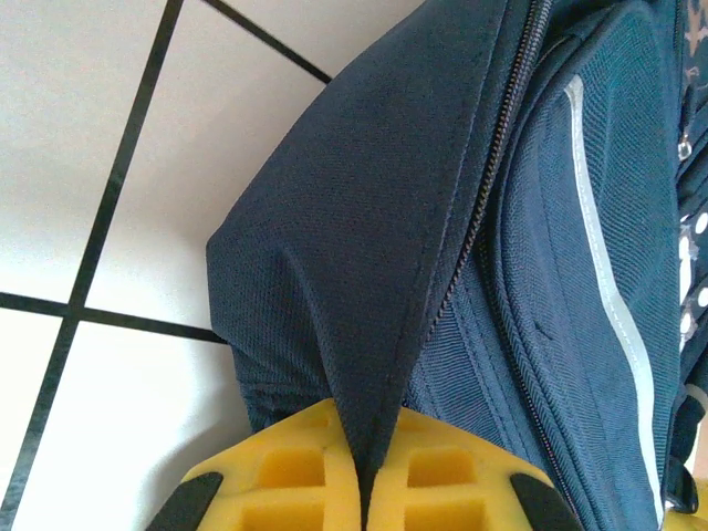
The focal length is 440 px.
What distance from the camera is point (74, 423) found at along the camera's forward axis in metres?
0.118

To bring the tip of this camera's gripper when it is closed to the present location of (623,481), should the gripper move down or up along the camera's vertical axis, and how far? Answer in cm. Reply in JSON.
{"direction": "down", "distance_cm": 5.0}

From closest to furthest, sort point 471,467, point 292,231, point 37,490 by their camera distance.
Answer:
point 471,467
point 292,231
point 37,490

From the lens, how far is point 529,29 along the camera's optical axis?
0.076 metres

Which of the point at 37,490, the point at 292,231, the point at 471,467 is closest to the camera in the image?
the point at 471,467

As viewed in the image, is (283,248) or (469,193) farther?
(283,248)

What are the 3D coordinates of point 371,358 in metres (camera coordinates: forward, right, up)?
(0.073, 0.003, -0.015)

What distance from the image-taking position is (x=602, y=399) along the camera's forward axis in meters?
0.152

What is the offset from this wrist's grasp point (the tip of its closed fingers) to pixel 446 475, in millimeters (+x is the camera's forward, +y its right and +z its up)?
(-22, 14, 0)

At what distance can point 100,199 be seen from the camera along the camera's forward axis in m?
0.118

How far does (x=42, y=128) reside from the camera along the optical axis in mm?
108

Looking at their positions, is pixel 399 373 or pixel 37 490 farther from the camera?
pixel 37 490

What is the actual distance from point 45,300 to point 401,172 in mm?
98

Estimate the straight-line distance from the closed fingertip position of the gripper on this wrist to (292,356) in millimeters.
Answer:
21

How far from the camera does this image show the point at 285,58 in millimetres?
150

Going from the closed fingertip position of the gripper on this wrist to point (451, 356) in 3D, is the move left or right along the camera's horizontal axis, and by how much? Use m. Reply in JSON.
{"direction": "right", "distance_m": 0.025}

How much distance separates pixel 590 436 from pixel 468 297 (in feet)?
0.257

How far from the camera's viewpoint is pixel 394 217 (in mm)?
76

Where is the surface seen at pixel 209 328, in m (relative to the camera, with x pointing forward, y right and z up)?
(0.141, -0.046, -0.019)

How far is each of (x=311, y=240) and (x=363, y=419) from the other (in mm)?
35

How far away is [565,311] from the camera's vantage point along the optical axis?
13.2 centimetres

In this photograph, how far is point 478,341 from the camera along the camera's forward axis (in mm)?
117

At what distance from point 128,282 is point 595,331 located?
149 millimetres

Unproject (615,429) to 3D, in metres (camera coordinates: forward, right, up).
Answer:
(0.161, 0.098, -0.060)

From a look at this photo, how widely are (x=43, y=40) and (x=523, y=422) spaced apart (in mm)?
166

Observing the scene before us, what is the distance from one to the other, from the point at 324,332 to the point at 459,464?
3.2 cm
